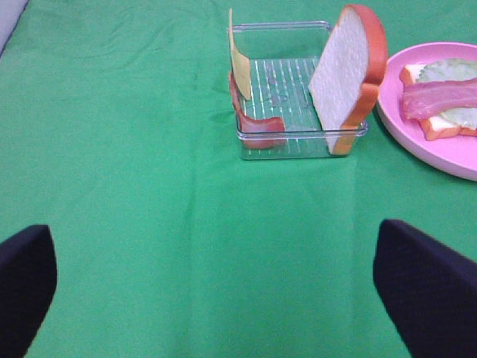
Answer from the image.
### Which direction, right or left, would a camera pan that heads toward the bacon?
Right

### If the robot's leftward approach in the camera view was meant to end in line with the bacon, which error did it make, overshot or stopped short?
Overshot

